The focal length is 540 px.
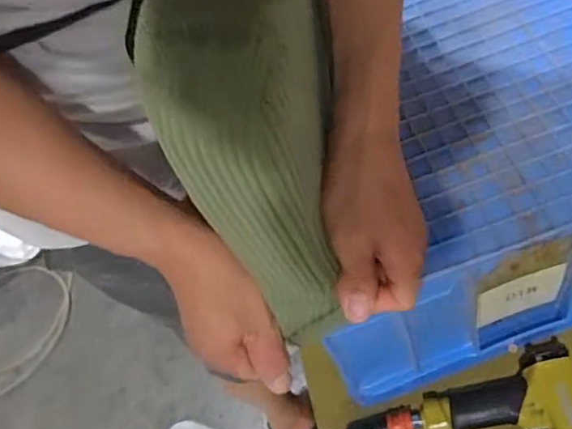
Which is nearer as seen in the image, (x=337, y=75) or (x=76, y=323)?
(x=337, y=75)

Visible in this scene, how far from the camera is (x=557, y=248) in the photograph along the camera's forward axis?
43.5 centimetres

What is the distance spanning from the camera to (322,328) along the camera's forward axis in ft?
1.292

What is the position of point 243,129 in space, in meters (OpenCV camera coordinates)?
(-0.018, -0.040, 0.256)

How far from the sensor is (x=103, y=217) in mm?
371

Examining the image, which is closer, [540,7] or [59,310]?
[540,7]

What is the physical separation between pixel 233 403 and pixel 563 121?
947 millimetres

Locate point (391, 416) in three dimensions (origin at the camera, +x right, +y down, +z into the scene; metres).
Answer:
(0.117, 0.220, 0.570)

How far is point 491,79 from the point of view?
52.7 cm

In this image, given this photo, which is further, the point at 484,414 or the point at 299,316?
the point at 484,414

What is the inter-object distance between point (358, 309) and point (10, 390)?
124.8cm

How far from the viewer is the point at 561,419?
50.5 cm

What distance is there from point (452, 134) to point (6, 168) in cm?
36.1

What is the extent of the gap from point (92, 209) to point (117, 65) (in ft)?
0.346

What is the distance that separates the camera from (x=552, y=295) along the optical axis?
1.757ft

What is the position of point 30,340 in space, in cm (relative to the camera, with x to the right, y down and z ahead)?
(-60.6, 30.8, 144.5)

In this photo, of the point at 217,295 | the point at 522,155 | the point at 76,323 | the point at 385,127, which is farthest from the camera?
the point at 76,323

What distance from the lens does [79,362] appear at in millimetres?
1349

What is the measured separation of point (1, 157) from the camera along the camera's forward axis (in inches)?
13.75

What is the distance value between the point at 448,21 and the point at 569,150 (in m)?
0.228

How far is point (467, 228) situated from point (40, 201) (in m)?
0.314

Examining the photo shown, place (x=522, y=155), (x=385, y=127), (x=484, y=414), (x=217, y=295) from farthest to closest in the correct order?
1. (x=484, y=414)
2. (x=522, y=155)
3. (x=217, y=295)
4. (x=385, y=127)

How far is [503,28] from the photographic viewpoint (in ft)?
1.853
